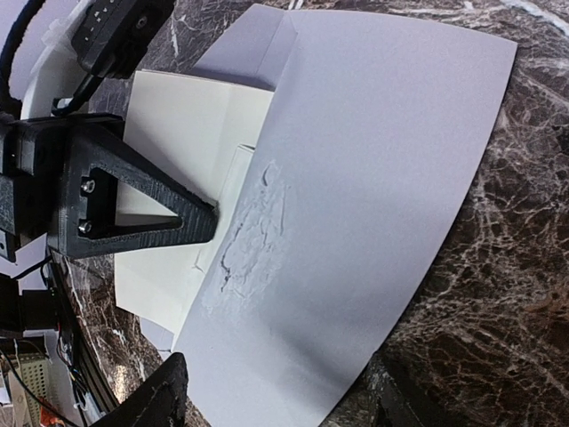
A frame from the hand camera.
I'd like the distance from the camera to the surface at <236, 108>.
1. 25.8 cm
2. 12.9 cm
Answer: 2. 12.9 cm
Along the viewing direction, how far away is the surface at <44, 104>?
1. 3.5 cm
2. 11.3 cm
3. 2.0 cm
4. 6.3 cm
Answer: 2. 11.3 cm
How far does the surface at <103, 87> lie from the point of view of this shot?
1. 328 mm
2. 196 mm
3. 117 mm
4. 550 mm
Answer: 1. 328 mm
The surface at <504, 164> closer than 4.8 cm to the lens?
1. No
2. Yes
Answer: 1. No
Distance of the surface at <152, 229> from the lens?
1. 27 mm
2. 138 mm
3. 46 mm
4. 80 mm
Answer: 2. 138 mm
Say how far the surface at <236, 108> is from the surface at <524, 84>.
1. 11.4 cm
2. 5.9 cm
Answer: 1. 11.4 cm
